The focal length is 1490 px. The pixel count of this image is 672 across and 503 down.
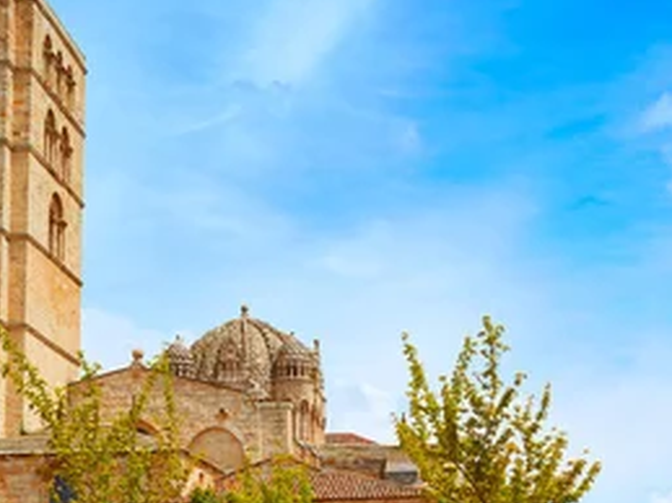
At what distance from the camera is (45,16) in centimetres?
6244

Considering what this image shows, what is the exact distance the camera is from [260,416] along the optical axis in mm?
55810

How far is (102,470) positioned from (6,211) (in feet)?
123

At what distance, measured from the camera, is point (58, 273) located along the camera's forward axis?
62.4 metres

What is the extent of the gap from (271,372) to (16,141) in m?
17.4

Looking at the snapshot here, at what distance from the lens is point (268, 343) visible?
71.5 metres

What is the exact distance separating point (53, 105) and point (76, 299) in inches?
329

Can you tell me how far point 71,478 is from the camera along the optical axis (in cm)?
2227

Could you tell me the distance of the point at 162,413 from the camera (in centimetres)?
5312

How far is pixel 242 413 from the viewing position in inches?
2200

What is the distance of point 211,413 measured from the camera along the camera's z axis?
184 feet

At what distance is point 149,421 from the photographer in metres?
49.6

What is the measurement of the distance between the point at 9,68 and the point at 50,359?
1165 centimetres

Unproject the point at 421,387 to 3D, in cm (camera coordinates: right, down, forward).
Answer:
(118, 189, 2048)

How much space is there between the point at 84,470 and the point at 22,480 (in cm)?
3106

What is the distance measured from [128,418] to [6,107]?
38593mm

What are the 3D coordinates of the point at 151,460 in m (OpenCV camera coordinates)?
(-2.78, 3.16, 22.37)

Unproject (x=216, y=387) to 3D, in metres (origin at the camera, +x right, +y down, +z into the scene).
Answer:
(-4.56, 5.21, 56.66)
